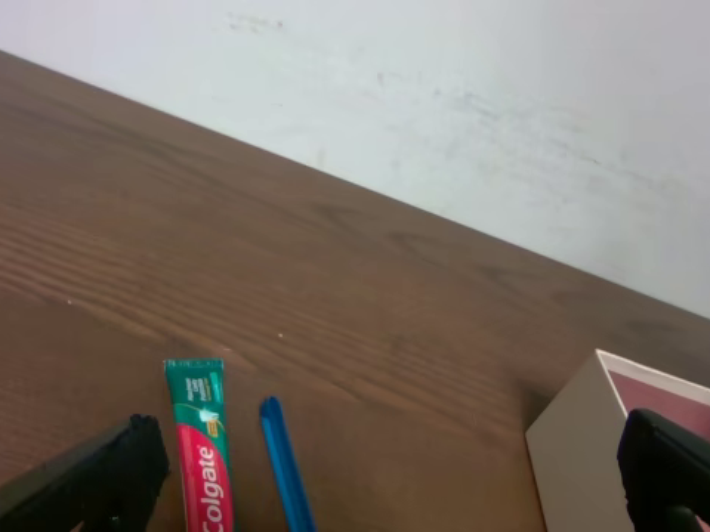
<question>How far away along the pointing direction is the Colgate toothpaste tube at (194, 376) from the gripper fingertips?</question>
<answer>155 mm.</answer>
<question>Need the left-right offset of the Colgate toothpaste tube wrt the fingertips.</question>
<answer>Left by 110 mm.</answer>
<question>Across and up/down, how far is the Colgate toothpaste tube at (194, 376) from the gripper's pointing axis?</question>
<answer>Left by 110 mm, down by 110 mm.</answer>
